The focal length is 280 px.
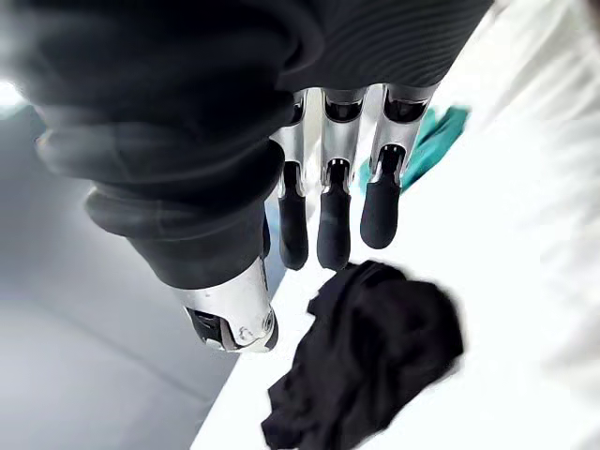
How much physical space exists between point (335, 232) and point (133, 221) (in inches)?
4.14

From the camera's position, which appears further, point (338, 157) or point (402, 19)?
point (338, 157)

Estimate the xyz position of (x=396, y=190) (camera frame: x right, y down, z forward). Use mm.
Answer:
(52, -23, 141)

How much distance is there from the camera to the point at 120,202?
0.06 metres

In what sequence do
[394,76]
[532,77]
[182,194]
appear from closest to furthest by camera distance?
1. [182,194]
2. [394,76]
3. [532,77]

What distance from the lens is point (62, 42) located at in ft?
0.12

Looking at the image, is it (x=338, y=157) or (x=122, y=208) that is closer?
(x=122, y=208)

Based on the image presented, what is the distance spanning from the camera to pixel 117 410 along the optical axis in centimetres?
87.5

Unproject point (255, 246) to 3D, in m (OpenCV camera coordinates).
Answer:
(-0.011, 0.003, 0.085)

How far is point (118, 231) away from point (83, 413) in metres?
1.12

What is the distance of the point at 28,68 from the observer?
0.04 meters

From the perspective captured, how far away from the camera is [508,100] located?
36.6 centimetres

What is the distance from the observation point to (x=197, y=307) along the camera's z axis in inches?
3.62

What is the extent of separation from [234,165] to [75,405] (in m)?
1.14

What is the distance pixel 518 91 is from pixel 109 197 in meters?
0.48

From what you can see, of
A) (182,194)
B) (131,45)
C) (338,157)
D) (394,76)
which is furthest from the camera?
(338,157)

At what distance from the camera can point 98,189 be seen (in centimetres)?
6.1

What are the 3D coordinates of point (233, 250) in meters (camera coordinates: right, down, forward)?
(-0.016, 0.004, 0.079)

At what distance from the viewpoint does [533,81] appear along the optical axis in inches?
13.83

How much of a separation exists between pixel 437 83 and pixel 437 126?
0.46m

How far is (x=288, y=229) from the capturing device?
0.15 meters

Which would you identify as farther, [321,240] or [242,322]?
[321,240]

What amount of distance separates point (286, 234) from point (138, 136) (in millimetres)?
108
